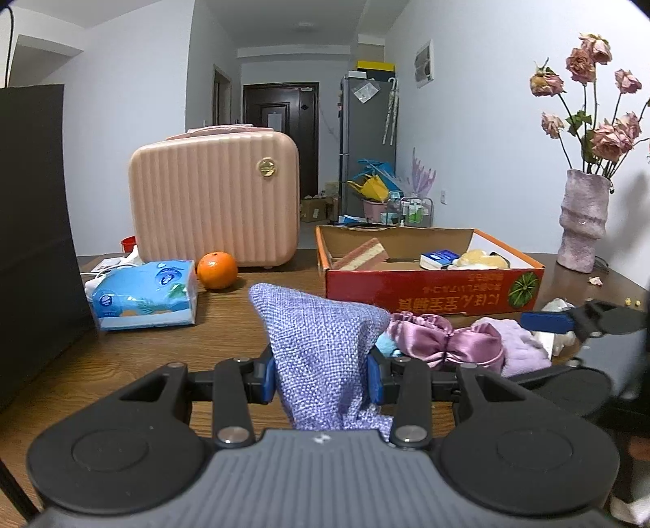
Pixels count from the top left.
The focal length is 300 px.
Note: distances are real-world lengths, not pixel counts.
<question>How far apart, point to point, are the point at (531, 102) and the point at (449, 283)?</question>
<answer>About 108.7 cm</answer>
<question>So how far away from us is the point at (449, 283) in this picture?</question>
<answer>About 34.9 cm</answer>
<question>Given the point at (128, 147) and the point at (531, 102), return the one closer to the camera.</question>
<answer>The point at (531, 102)</answer>
